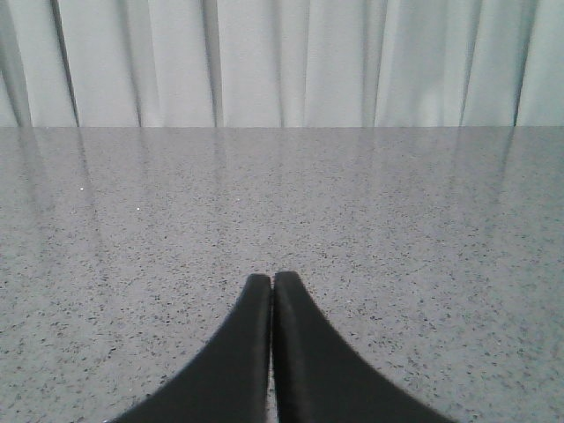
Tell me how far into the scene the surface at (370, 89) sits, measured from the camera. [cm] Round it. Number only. 71
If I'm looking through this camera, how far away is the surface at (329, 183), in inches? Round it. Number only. 20
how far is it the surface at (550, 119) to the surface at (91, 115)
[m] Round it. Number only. 0.76
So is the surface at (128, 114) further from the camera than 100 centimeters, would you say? No.
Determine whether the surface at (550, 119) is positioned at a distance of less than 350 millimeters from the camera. No.
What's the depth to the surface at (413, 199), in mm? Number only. 453
